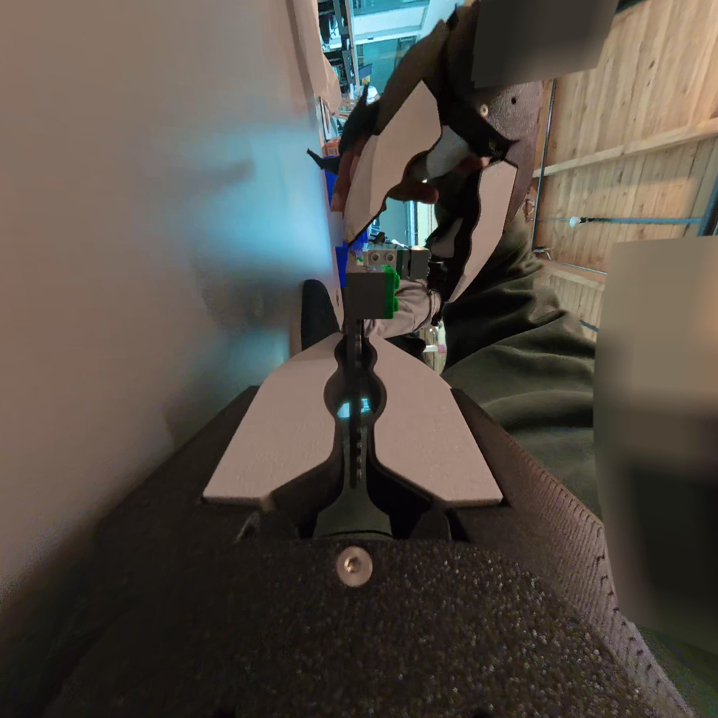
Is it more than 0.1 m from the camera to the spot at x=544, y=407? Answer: Yep.
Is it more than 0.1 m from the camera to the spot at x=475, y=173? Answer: Yep.
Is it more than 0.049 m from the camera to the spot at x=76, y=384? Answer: Yep.
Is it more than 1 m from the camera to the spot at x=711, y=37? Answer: Yep.
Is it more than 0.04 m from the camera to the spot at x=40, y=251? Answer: Yep.
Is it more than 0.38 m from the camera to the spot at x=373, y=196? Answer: Nope.
